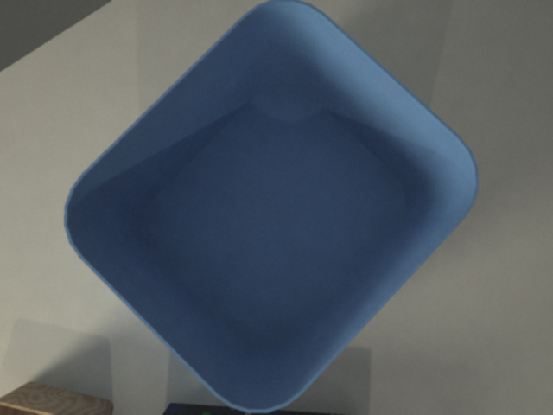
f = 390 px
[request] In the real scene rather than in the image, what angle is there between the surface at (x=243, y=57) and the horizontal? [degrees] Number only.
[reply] 90
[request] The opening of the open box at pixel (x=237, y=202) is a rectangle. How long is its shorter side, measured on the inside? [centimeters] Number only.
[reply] 17.4
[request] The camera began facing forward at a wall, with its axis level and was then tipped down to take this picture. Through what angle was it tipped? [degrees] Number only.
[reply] 85
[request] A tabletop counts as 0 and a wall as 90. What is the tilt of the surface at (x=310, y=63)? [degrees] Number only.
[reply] 90
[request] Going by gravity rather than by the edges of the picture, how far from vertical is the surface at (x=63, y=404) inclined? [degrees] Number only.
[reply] 0
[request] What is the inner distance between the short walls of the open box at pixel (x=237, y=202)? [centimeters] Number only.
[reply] 20.0
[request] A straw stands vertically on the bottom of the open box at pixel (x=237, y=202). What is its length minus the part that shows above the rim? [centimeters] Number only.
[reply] 12.4
